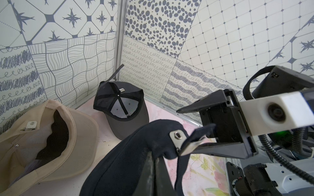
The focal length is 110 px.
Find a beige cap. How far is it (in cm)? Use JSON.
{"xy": [42, 139], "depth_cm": 35.6}
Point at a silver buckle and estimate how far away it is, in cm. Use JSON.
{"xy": [177, 136], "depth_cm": 10.1}
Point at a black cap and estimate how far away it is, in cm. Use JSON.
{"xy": [122, 108], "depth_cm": 56.2}
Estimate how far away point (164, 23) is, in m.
0.517
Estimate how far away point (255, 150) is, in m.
0.163
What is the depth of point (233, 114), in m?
0.169
